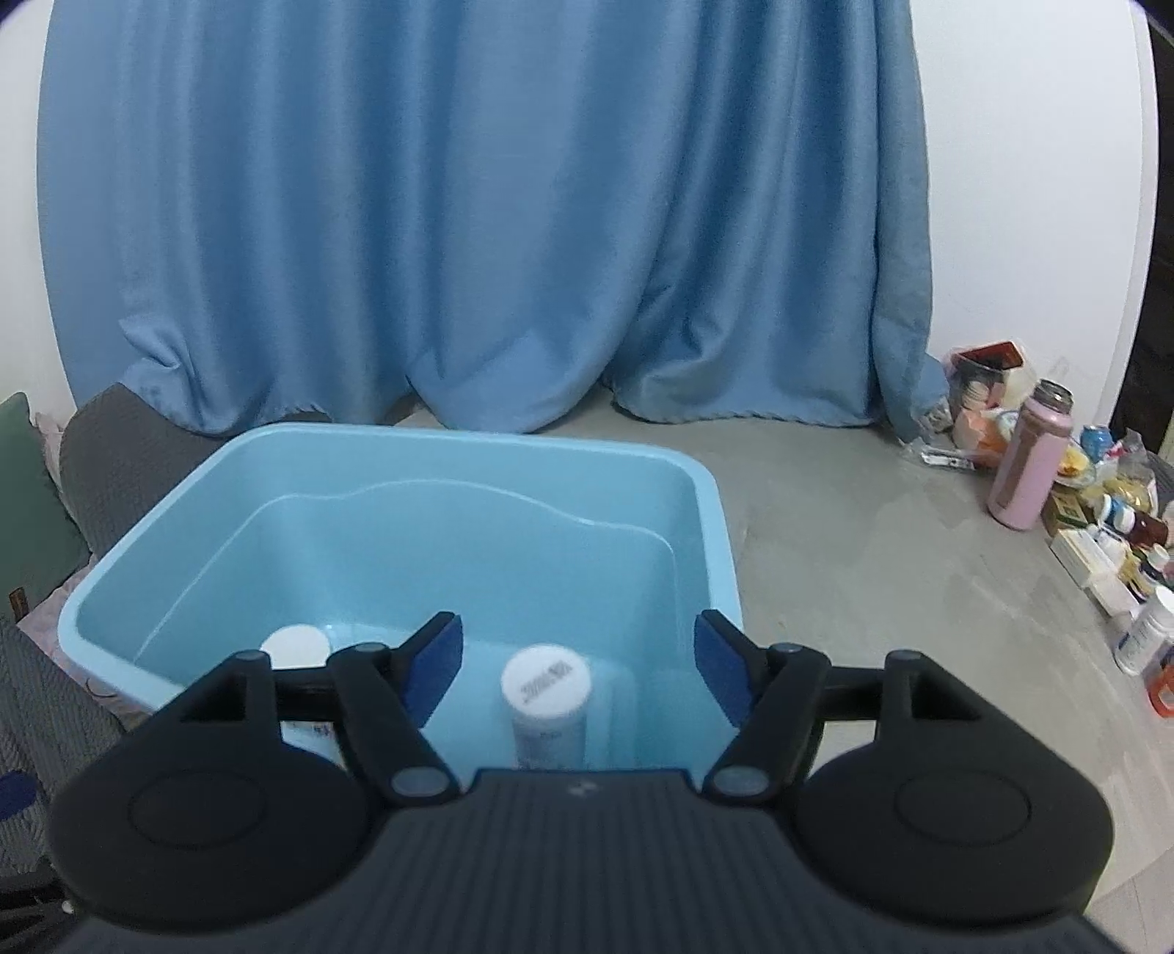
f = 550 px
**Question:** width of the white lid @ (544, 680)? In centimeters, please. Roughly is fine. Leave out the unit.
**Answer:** 5

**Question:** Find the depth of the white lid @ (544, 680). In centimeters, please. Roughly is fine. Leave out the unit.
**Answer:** 28

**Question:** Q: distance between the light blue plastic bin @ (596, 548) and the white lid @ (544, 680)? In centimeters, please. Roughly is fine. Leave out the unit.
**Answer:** 10

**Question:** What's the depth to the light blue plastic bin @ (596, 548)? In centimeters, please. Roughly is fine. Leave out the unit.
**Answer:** 34

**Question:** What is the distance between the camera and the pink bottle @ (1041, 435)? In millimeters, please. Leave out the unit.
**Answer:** 480

